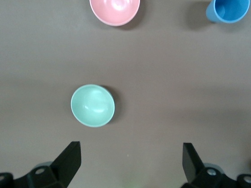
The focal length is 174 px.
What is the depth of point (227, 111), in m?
0.57
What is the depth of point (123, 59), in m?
0.55
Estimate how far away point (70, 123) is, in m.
0.60
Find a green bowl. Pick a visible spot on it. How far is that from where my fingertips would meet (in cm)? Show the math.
Where the fingertips would meet: at (133, 146), depth ≈ 16.4 cm
Green bowl: at (92, 105), depth ≈ 57.6 cm
Forward = object depth - fingertip depth = 57.6 - 16.4 = 41.2 cm
Right of the fingertips ≈ -16.3 cm
Down from the fingertips ≈ 1.5 cm
Straight-line distance = sqrt(forward^2 + right^2 + down^2) = sqrt(41.2^2 + (-16.3)^2 + 1.5^2) = 44.3 cm
